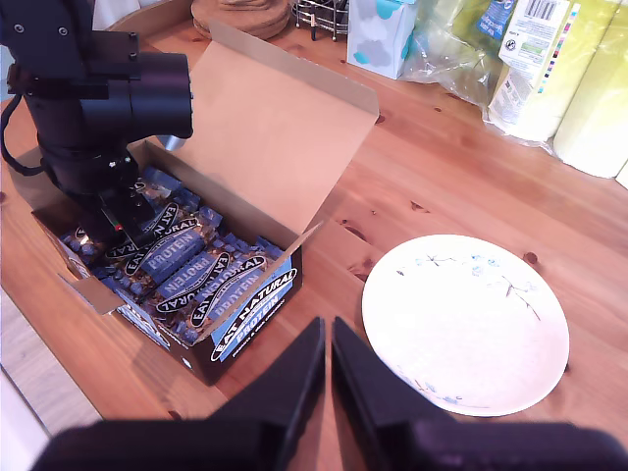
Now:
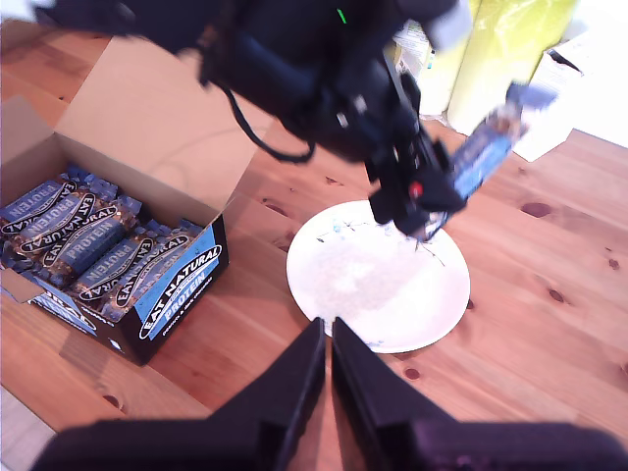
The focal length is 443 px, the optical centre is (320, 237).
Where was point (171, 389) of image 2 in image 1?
hidden
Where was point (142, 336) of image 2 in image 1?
[213, 358]
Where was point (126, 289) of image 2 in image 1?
[201, 309]
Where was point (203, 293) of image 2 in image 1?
[274, 316]
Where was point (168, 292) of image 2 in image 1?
[242, 316]
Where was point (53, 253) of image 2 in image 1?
[135, 262]
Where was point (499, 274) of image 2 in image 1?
[602, 334]
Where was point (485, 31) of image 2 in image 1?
[611, 57]
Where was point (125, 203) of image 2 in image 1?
[206, 215]
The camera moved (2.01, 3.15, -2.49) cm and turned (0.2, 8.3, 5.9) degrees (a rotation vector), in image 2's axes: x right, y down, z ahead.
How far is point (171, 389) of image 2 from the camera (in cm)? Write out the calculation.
Same point in image 1: hidden, so can't triangulate
Depth by eye ≈ 41.2 cm
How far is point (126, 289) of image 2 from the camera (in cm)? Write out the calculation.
Same point in image 1: (201, 309)
Lens distortion: small
Without the rotation = (201, 309) rotated by (-0.2, -8.3, -5.9) degrees = (138, 330)
Shift in y = 330 - 289 = 41 px
Pixels from centre = 330 - 237 = 93 px
Depth = (focal length · move down - pixels from centre · move ahead) / shift = (443 · 3.15 - 93 · (-2.49)) / 41 = (1395.45 - (-231.57)) / 41 = 1627.02 / 41 = 39.7 cm
